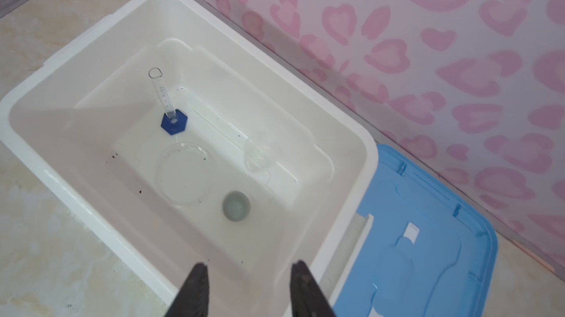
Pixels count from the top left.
To shift a zoomed-in viewing window from the blue lid seen at (x=423, y=278) over to the tiny white cup seen at (x=237, y=205), would the window move right or left? Left.
If I want a cropped picture showing the blue lid seen at (x=423, y=278) without the tiny white cup seen at (x=237, y=205), should I cut from the left or right side? Left.
If the camera had to dodge the white bin seen at (x=1, y=120), which way should it dodge, right or left? Right.
Sweeping upward from the bottom border of the picture, would the tiny white cup seen at (x=237, y=205) be reached before the blue lid seen at (x=423, y=278)? No.
If a horizontal line swept up the image from its bottom edge, which would it touch first, the blue lid seen at (x=423, y=278) or the tiny white cup seen at (x=237, y=205)? The blue lid.
